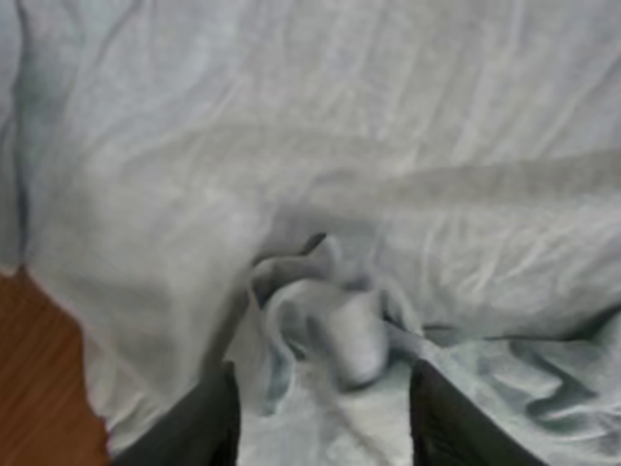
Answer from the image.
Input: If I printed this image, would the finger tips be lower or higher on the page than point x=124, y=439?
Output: higher
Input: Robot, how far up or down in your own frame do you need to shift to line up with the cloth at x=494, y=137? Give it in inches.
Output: up: 1.5 inches
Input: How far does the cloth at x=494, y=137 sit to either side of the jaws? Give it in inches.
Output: right: 2.3 inches
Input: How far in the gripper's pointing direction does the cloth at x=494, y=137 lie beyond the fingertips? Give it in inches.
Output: around 2.9 inches
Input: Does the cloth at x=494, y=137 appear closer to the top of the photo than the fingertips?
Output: yes
